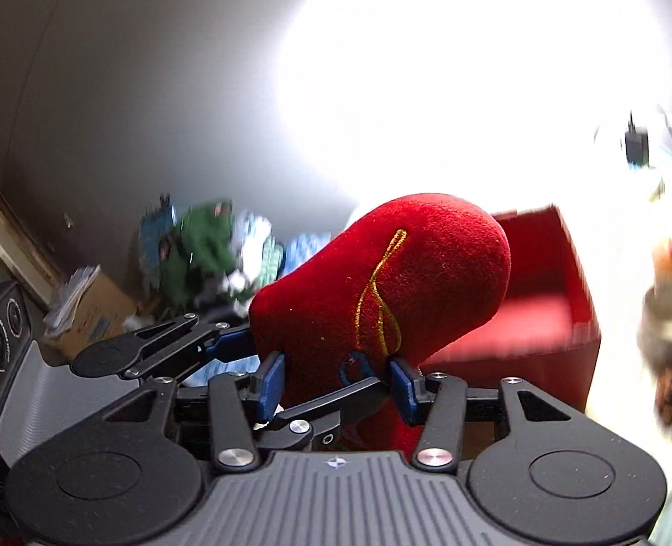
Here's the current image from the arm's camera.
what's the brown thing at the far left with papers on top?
It looks like a cardboard box.
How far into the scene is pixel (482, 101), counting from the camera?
0.575 meters.
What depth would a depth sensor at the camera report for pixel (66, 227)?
1.415 meters.
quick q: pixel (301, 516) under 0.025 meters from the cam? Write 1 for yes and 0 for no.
0
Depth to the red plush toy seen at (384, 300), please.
0.128 meters.
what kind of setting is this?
A cluttered indoor room
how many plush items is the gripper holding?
It's holding one.
